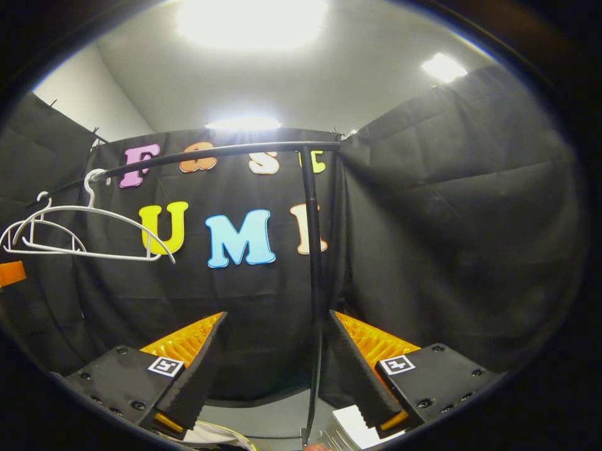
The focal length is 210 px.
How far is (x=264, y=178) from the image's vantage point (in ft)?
3.435

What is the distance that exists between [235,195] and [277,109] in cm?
196.4

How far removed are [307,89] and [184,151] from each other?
1.797 m

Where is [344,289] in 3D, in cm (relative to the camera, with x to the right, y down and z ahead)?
(23.7, 38.1, 99.8)

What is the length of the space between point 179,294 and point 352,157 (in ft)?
4.067

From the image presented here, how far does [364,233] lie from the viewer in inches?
37.83

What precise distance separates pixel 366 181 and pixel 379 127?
1.141ft

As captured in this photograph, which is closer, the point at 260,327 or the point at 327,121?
the point at 260,327

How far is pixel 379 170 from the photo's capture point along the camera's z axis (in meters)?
0.878

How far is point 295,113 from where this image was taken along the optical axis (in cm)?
231.2

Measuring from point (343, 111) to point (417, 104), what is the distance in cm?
198.4

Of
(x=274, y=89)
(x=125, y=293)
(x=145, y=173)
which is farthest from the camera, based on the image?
(x=274, y=89)

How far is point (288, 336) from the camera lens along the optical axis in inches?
35.39

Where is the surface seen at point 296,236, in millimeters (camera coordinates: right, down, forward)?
(-20, 63, 1013)

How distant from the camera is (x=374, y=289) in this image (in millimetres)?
856

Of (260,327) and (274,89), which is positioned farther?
(274,89)

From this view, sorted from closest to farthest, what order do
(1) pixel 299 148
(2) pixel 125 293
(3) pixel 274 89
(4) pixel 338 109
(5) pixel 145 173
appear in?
(1) pixel 299 148, (2) pixel 125 293, (5) pixel 145 173, (3) pixel 274 89, (4) pixel 338 109

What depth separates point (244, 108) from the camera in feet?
6.946

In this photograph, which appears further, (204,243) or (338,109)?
(338,109)

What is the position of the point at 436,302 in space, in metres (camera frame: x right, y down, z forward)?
(0.534, 0.323, 0.590)

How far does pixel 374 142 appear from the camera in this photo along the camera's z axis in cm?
92.5

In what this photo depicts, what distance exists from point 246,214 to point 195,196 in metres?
0.298

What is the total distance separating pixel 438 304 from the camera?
580mm
